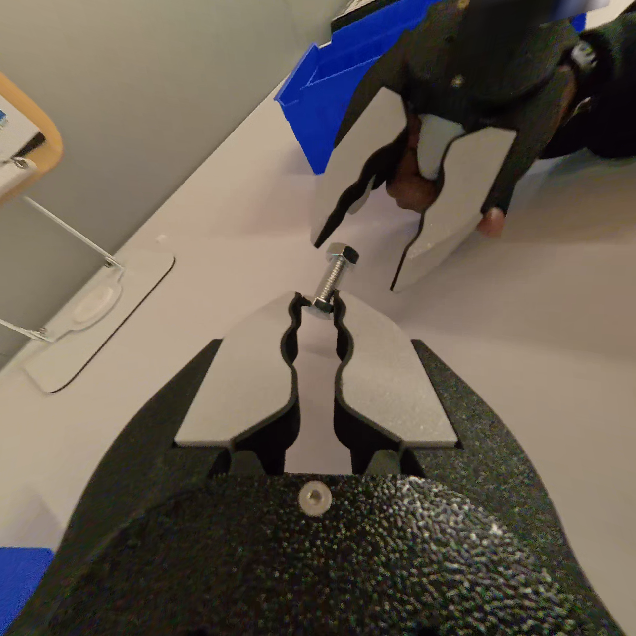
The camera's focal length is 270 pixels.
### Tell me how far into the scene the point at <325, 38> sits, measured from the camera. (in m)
About 0.920 m from the camera.

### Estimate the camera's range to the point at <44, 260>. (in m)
I'd estimate 0.417 m.

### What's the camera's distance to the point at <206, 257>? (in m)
About 0.364 m from the camera.

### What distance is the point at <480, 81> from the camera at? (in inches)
Around 5.1 in.

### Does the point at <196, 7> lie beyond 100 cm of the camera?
no

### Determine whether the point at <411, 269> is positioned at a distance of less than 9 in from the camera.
yes

